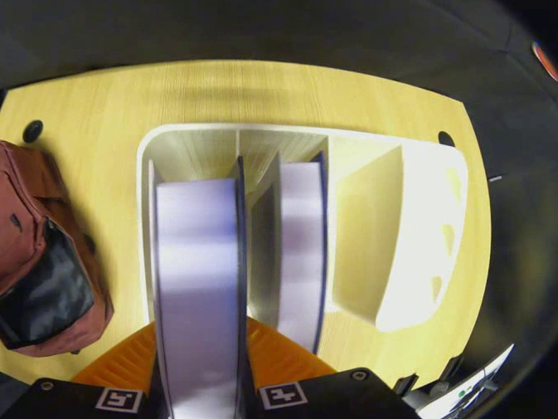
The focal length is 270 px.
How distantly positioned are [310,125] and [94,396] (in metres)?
0.460

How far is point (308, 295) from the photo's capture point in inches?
6.56

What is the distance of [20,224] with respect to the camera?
236mm

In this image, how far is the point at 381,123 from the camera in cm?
46.6

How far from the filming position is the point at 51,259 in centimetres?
25.7

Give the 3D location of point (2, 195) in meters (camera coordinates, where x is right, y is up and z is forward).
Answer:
(-0.376, 0.023, 0.222)

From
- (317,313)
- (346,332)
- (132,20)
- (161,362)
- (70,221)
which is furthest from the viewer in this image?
(346,332)

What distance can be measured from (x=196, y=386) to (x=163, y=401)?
0.099 feet

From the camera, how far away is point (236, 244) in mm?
114

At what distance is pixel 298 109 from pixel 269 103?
5.3cm

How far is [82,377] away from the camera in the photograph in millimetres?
60

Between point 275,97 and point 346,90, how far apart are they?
14.8cm

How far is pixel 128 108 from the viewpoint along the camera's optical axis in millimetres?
376

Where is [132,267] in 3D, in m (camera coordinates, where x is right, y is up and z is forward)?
(-0.218, -0.104, 0.353)

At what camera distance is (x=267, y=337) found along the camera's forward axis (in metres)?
0.119

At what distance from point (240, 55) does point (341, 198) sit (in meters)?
0.311

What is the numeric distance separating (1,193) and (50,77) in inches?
12.40

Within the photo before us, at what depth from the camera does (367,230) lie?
0.329 m

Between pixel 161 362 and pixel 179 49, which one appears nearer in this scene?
pixel 161 362

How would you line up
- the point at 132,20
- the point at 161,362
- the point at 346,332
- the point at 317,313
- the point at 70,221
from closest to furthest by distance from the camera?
the point at 161,362 → the point at 317,313 → the point at 132,20 → the point at 70,221 → the point at 346,332

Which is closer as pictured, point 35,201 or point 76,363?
point 35,201

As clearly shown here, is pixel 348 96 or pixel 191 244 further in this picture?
pixel 348 96

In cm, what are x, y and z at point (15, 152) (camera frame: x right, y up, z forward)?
(-35.1, 9.5, 22.5)
